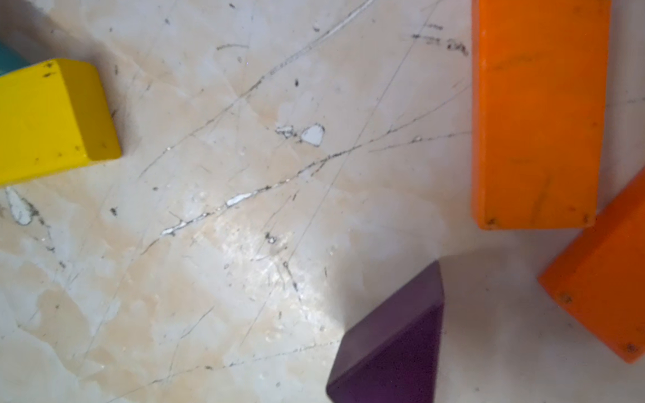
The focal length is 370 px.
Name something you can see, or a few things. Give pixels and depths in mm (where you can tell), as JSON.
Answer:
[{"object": "purple triangle", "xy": [386, 384]}, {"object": "straight orange bar", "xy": [540, 72], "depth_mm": 95}]

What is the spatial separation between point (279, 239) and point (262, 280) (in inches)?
0.64

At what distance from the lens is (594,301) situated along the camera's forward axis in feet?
0.320

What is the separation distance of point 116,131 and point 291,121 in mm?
63

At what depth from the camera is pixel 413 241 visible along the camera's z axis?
120mm

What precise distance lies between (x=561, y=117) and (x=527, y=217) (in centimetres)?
2.5

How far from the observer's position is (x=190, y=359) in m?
0.145

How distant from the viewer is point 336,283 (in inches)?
5.01

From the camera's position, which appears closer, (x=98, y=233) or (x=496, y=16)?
(x=496, y=16)

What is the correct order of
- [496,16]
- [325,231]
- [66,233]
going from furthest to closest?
1. [66,233]
2. [325,231]
3. [496,16]

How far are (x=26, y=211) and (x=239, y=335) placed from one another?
0.308 ft

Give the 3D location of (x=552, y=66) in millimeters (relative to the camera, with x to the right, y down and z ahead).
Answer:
(59, -32, 95)

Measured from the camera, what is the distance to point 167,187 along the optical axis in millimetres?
136

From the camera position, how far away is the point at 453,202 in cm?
11.5

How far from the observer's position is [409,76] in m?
0.113

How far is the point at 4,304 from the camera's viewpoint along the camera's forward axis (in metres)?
0.160

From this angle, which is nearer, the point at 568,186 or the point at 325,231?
the point at 568,186

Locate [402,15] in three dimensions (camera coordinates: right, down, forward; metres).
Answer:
(0.024, -0.050, 0.112)
